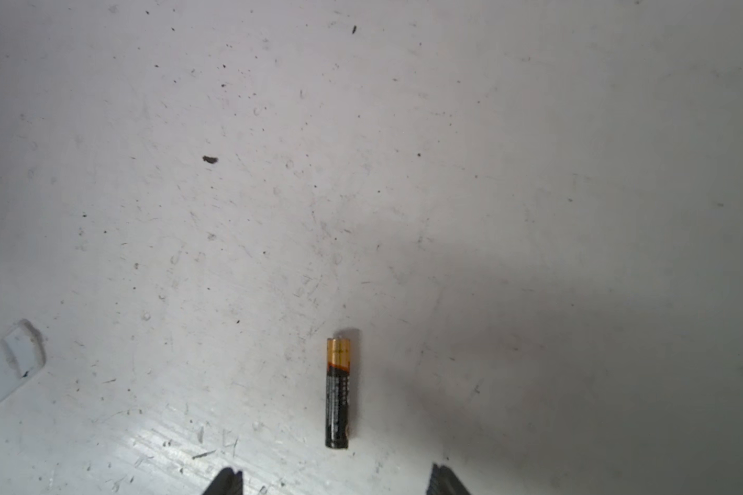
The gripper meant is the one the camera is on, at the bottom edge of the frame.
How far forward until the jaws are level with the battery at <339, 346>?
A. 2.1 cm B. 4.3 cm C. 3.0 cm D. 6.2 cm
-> D.
